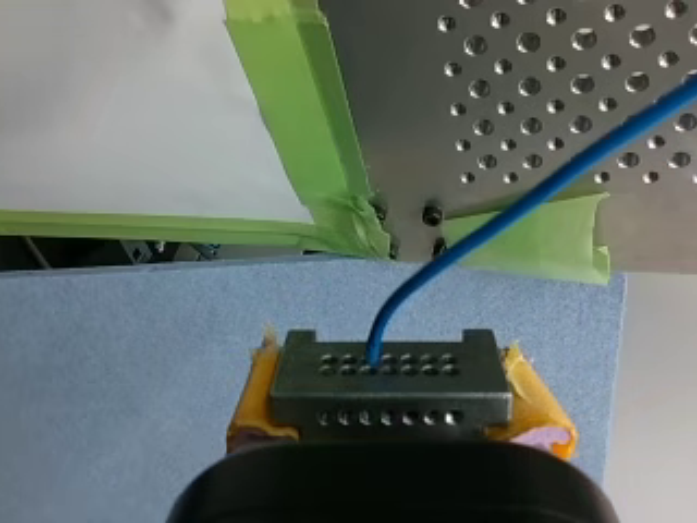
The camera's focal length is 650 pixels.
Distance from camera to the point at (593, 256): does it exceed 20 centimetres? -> yes
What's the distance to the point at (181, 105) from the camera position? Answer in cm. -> 33.0 centimetres
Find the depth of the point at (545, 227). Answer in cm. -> 31.9 centimetres
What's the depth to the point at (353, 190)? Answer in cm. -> 34.5 centimetres
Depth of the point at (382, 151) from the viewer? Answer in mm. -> 318 millimetres
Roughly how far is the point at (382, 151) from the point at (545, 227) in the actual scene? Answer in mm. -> 88 millimetres
